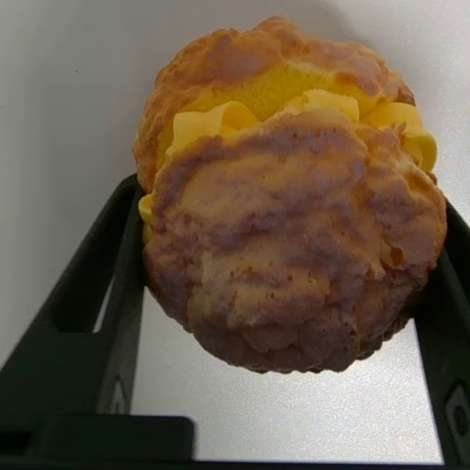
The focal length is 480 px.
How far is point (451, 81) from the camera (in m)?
0.13
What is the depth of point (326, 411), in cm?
16.4
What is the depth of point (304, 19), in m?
0.13
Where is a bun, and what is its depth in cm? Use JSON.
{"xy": [292, 233], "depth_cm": 8.7}
